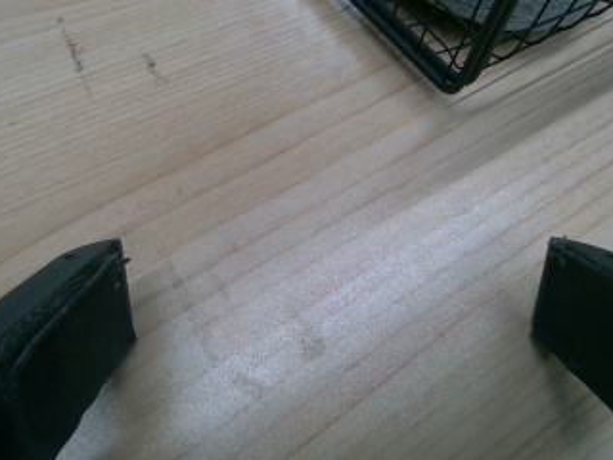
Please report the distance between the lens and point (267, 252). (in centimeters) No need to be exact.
10 cm.

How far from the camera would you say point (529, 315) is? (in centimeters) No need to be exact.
10 cm.

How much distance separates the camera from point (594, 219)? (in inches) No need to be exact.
4 in.

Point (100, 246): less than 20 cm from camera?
Yes.

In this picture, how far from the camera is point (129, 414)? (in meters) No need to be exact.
0.09 m.

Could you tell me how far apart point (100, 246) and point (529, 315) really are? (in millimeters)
95 mm.

